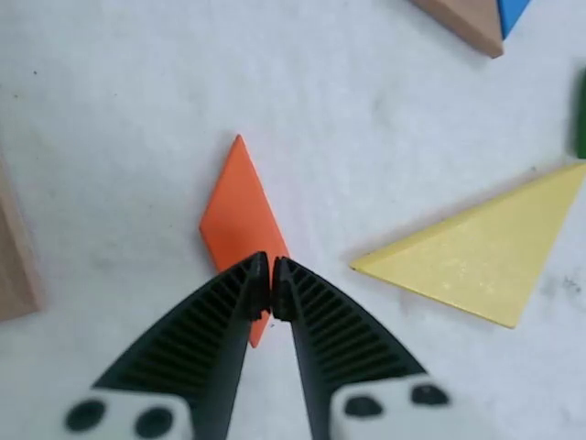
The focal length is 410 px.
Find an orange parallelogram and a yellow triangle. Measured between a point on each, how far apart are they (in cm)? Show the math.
Orange parallelogram: at (240, 221), depth ~ 15.3 cm
Yellow triangle: at (485, 252), depth ~ 16.1 cm
Difference in the image plane ~ 9.4 cm
Depth difference = 16.1 - 15.3 = 0.8 cm
Straight-line distance = sqrt(difference in the image plane**2 + depth difference**2) = sqrt(9.4**2 + 0.8**2) = 9.4 cm
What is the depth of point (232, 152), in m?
0.150
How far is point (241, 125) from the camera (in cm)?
15.3
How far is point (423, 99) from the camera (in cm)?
15.6
